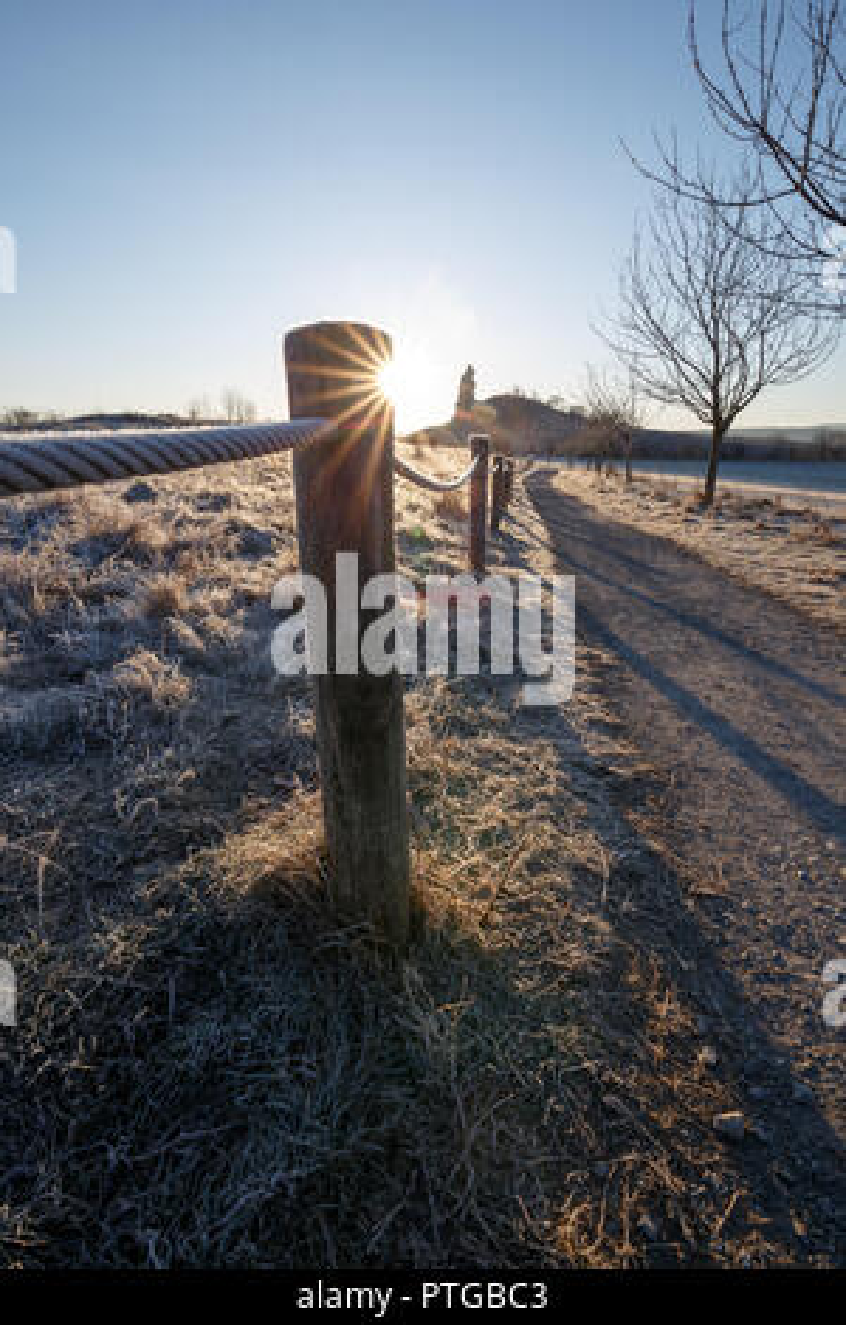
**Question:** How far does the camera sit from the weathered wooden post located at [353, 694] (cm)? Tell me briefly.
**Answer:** 105.0 cm or so.

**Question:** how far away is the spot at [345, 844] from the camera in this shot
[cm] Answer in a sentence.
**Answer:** The depth is 111.4 cm.

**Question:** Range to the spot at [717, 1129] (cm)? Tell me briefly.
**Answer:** 105.4 cm from the camera.

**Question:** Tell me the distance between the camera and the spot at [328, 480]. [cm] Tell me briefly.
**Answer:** Close to 99.7 cm.

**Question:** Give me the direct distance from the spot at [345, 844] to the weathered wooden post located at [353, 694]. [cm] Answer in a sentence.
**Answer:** I'd say 25.2 cm.

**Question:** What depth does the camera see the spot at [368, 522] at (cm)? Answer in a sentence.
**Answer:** Its depth is about 101.7 cm.

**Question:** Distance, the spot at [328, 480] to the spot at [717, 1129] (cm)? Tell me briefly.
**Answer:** Best guess: 113.6 cm.

